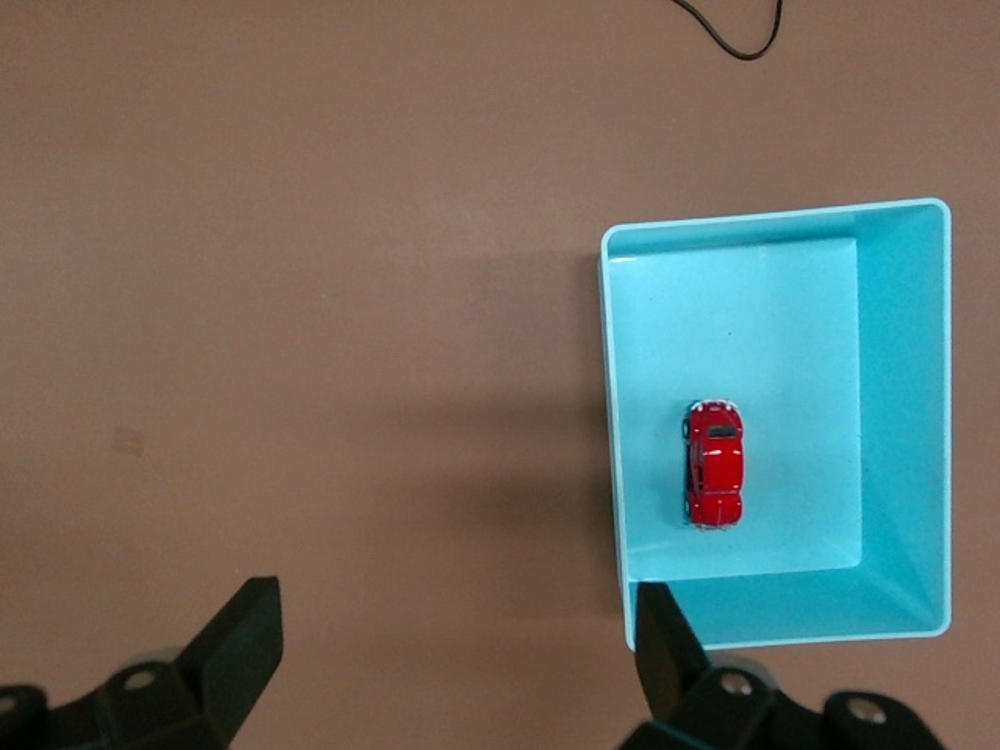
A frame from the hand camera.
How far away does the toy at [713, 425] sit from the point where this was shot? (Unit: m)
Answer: ~0.504 meters
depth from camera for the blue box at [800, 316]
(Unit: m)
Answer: ~0.524 meters
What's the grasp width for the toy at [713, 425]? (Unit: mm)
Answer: ~44 millimeters
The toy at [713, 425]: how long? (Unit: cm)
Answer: ~10.8 centimeters
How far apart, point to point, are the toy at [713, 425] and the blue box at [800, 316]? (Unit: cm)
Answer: ~12.7 centimeters
